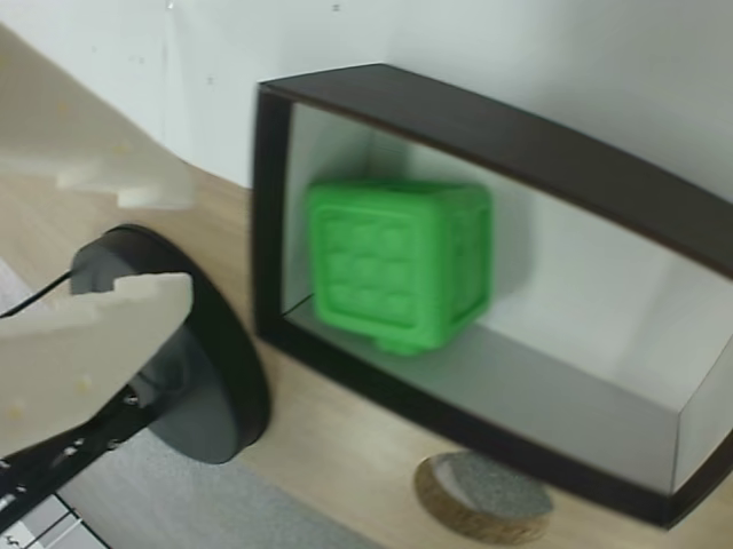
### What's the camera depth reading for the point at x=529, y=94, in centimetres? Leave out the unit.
13.5

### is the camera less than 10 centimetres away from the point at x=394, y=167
No

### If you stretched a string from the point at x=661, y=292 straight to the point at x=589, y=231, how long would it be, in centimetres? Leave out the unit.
4.8

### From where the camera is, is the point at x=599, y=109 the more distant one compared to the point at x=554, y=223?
No

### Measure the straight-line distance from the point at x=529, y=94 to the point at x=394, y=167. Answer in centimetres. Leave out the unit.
7.4

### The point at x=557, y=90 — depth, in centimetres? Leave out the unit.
13.1

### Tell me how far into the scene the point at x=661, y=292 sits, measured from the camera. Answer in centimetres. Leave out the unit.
14.3

